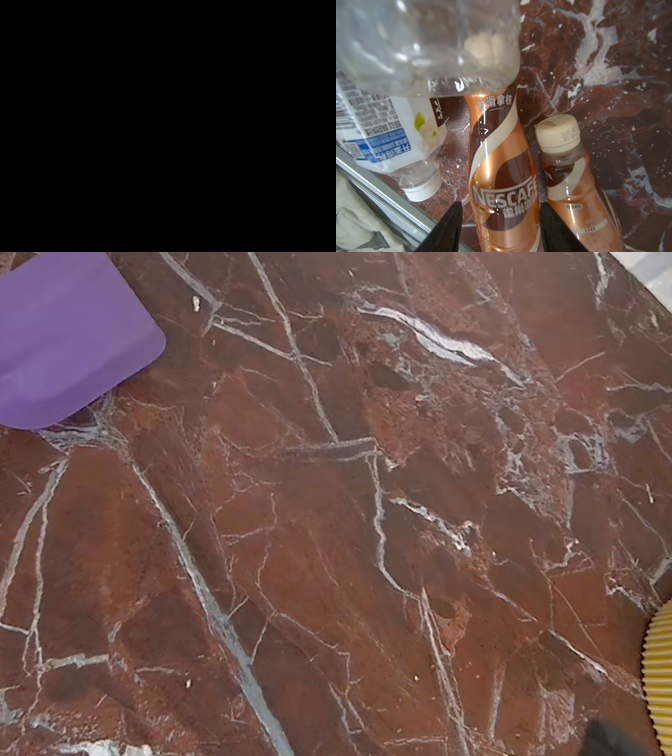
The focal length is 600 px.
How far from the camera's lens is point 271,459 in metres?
0.319

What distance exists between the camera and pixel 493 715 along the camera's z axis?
0.344m

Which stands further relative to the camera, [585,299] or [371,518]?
[585,299]

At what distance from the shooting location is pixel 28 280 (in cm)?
26.1

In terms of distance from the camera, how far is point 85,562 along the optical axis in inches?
10.53

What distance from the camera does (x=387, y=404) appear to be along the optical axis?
0.360m

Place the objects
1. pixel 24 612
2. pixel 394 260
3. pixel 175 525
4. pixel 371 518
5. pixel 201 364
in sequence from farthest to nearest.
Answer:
pixel 394 260 > pixel 371 518 > pixel 201 364 > pixel 175 525 > pixel 24 612

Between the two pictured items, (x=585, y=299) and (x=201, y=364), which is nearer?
(x=201, y=364)

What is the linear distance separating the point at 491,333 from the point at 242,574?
233 mm

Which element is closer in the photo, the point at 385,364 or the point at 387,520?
the point at 387,520

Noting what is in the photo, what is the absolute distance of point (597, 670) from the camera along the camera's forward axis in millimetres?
382

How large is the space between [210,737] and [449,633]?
5.37 inches

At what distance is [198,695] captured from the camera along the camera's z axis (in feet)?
0.914

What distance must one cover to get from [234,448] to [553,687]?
21.5 centimetres

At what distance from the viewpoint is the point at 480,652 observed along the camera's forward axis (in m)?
0.350

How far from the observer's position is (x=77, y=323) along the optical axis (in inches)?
10.38

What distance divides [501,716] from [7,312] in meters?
0.312

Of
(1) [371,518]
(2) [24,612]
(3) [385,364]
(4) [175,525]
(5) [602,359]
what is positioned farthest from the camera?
(5) [602,359]

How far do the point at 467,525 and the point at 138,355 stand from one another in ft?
0.680

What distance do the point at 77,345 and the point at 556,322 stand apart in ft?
1.094

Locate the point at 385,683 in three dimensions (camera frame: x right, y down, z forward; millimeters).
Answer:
(22, 81, 321)

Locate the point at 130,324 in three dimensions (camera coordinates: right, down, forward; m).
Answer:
(-0.099, -0.080, 0.272)

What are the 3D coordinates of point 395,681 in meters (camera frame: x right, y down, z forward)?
(0.028, 0.081, 0.323)
